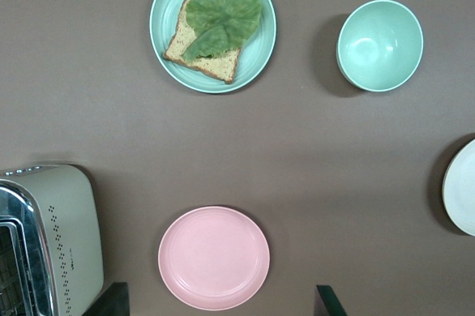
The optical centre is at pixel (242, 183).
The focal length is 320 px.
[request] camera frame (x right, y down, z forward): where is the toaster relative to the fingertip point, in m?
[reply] (-0.238, 0.019, 0.219)
